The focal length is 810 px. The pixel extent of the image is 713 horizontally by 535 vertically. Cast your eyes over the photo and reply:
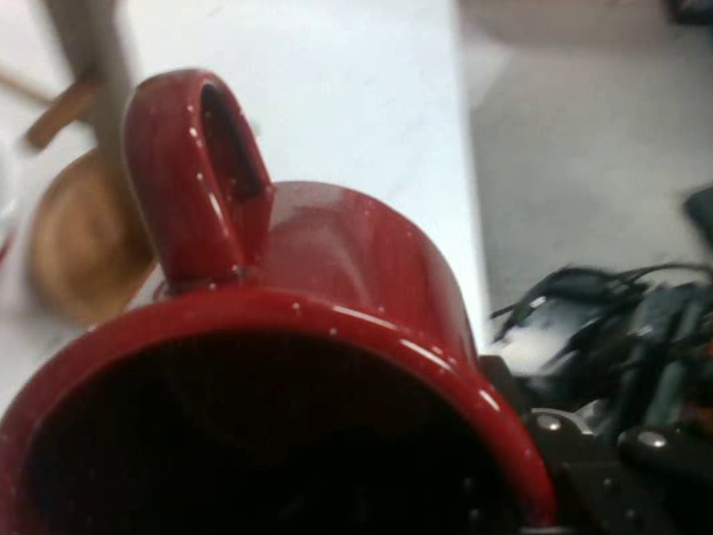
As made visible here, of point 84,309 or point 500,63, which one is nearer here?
point 84,309

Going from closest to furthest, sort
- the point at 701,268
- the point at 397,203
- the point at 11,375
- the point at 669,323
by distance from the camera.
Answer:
the point at 11,375, the point at 397,203, the point at 669,323, the point at 701,268

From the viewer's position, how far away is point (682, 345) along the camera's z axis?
2.845 ft

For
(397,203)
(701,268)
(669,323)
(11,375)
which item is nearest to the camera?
(11,375)

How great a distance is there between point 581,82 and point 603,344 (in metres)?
0.62

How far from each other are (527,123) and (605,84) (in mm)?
163

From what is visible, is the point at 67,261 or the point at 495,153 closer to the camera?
the point at 67,261

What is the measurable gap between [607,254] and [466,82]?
1.187 ft

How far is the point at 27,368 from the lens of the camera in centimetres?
49.4

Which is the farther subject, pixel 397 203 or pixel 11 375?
pixel 397 203

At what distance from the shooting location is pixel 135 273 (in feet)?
1.69

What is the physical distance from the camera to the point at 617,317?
3.080ft

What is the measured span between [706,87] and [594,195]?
1.029ft

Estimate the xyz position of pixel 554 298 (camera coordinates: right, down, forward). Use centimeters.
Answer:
(24.0, 3.8, 99.3)

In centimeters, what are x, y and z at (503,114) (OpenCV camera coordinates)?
(23.9, -25.0, 132.1)

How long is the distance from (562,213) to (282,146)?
77.4cm

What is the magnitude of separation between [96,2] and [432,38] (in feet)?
1.31

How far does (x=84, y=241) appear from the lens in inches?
20.41

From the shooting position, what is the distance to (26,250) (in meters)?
0.53

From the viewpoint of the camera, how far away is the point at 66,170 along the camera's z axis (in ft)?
1.71

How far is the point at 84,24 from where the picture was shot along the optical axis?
288 millimetres

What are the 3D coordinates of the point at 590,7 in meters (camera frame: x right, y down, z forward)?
(0.409, -0.456, 1.432)

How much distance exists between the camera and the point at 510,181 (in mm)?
1274
